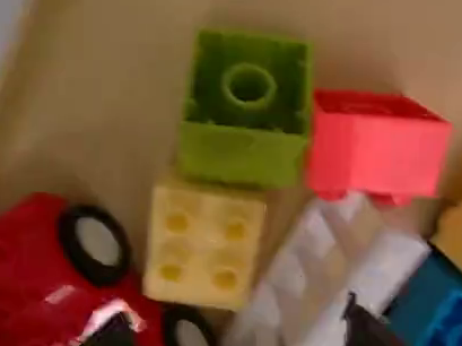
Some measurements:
To avoid the glossy red vehicle, does the gripper go right or left?
right
From the gripper's fingertips, is the paler yellow brick seen at [206, 242] at most 2.2 cm away in a straight line?
no
Does the gripper overshoot the glossy red vehicle with its fingertips when it advances 2 cm in its pointing direction?
no
Given the paler yellow brick seen at [206, 242], is the glossy red vehicle down or up from it in the picture?
down
